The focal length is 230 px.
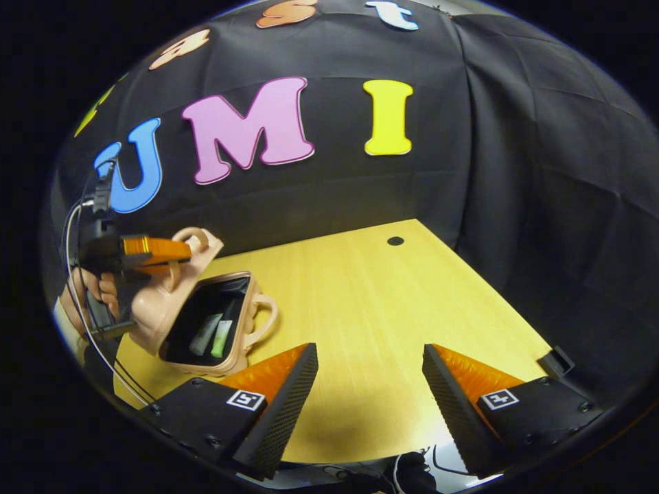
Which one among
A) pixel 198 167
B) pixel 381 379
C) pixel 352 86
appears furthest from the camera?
pixel 198 167

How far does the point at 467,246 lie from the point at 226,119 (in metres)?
1.021

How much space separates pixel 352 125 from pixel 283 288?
547 millimetres

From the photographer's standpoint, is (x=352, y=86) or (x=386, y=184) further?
(x=386, y=184)

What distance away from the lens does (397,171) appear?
2.158 ft

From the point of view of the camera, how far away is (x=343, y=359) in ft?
1.119

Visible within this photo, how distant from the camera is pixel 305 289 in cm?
55.3

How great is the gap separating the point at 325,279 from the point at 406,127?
573 mm

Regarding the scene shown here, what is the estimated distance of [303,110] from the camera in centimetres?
49.3

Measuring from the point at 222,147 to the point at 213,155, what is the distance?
0.120ft

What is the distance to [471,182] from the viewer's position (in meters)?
0.695

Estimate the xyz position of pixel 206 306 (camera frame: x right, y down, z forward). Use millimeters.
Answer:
(-357, 183, 538)

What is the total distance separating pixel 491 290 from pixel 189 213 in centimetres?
88.0

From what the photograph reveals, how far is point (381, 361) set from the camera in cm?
32.0

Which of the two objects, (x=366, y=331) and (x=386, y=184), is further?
(x=386, y=184)

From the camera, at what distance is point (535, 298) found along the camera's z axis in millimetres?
540

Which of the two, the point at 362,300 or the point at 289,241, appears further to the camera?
the point at 289,241

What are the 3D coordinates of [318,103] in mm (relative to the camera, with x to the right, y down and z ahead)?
(-50, -444, 488)

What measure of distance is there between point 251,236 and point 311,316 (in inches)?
16.44

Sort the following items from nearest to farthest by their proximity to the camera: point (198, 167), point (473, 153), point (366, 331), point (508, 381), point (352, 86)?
point (508, 381), point (366, 331), point (352, 86), point (198, 167), point (473, 153)

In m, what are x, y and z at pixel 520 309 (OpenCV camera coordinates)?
(0.763, 0.291, 0.611)

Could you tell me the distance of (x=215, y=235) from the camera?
2.303 feet

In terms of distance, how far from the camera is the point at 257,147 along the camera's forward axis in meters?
0.532
